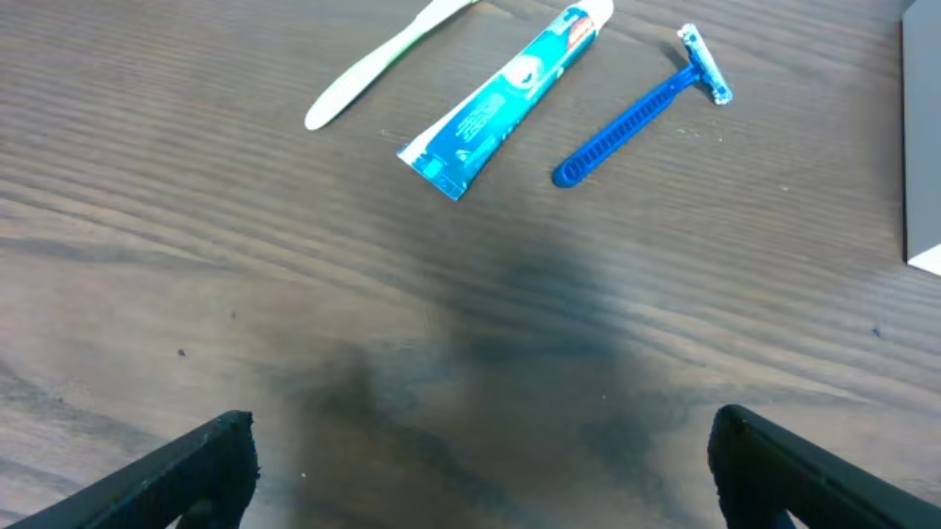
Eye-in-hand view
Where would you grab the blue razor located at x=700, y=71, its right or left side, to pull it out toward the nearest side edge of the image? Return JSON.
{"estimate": "right"}

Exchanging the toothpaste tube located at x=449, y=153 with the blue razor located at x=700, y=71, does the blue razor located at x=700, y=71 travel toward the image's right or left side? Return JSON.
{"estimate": "left"}

